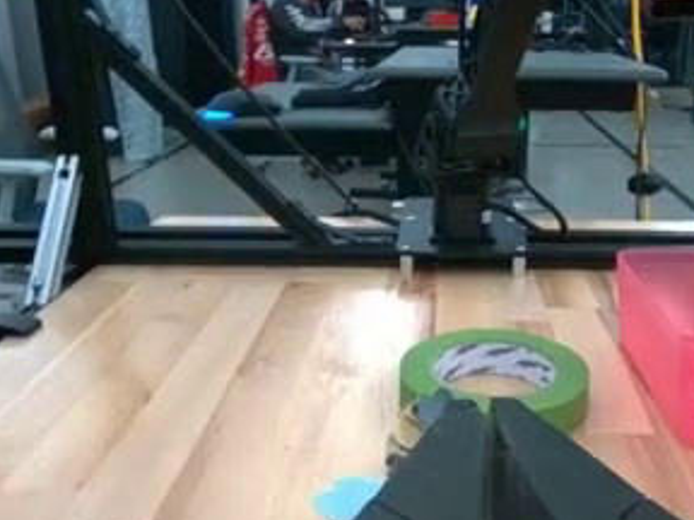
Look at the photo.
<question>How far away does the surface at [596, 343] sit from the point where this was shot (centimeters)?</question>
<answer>Along the camera's viewing axis, the surface at [596, 343] is 57 cm out.</answer>
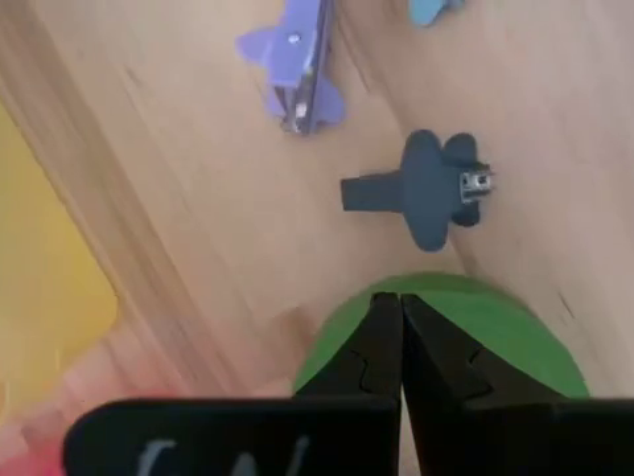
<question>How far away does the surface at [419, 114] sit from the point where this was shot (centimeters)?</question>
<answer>Along the camera's viewing axis, the surface at [419, 114] is 17 cm out.</answer>
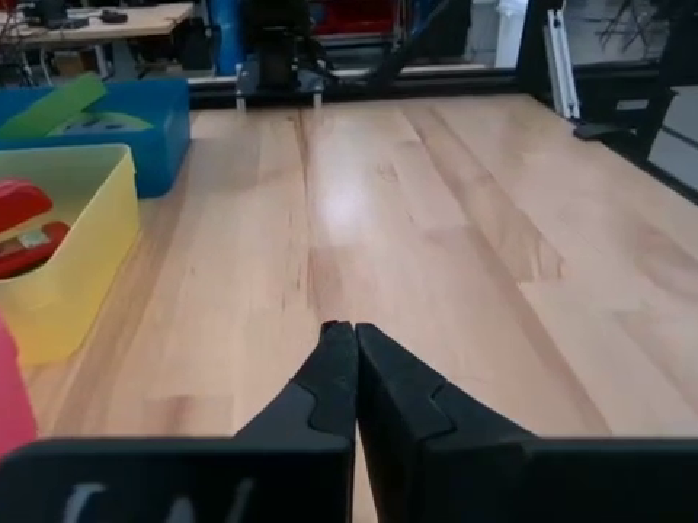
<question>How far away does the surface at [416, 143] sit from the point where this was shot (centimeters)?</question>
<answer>Along the camera's viewing axis, the surface at [416, 143] is 55 cm out.</answer>
